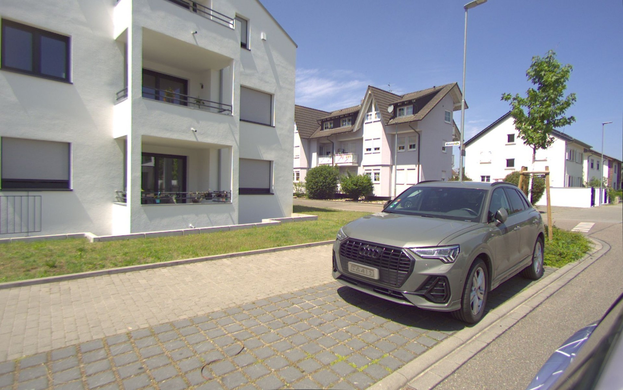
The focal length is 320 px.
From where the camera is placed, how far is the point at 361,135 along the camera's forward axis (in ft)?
106

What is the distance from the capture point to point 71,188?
9061 millimetres

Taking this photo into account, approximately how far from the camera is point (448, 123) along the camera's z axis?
30746 mm

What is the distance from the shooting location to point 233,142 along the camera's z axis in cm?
1105

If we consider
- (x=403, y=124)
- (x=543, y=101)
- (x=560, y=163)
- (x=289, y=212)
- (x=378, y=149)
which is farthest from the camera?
(x=560, y=163)

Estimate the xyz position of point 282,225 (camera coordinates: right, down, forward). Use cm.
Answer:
(-86, 112, 1112)

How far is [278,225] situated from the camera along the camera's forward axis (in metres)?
11.1

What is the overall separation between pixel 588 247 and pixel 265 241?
7.78 metres

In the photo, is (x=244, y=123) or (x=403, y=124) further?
(x=403, y=124)

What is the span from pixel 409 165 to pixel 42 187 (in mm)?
26101

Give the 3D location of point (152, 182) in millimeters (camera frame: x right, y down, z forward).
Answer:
(-5783, -312, 12001)

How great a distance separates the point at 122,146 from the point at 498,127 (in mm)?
41550

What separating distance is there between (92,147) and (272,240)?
6.11 meters

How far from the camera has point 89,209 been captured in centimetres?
935

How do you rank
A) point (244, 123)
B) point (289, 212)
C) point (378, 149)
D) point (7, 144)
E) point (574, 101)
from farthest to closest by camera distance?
point (378, 149), point (289, 212), point (244, 123), point (7, 144), point (574, 101)

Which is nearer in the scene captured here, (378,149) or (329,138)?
(378,149)

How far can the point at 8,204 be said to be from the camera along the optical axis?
8.05m

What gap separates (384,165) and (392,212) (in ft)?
86.5

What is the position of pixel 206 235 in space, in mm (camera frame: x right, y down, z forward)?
(-2794, 1172, 8927)

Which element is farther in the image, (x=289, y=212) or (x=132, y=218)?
(x=289, y=212)

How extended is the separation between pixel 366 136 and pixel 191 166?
2191 centimetres

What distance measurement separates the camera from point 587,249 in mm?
7440

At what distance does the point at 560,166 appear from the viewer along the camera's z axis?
34444 millimetres
